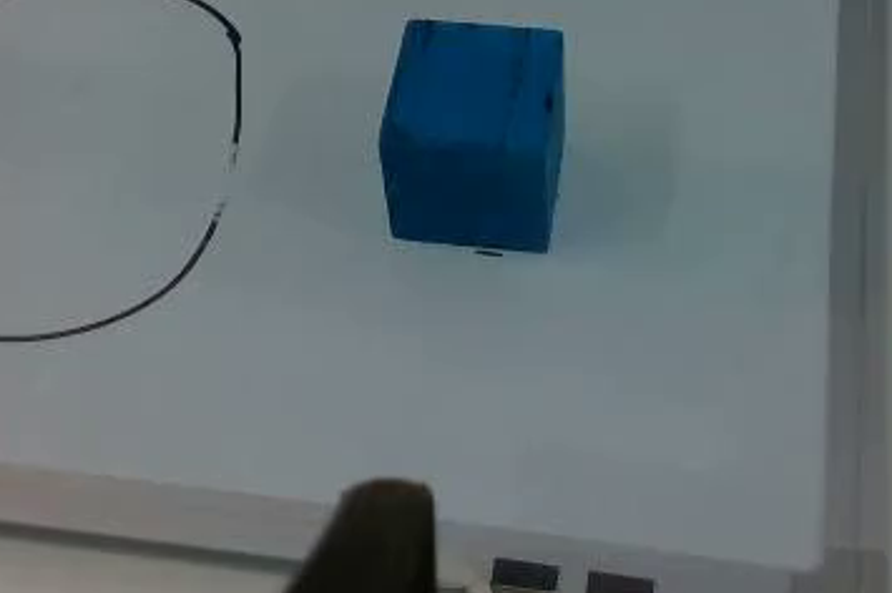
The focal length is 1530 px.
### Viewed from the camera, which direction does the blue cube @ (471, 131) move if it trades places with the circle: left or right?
left

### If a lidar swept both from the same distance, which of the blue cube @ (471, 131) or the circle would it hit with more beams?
the circle

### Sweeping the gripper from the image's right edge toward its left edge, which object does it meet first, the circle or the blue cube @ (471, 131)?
the blue cube

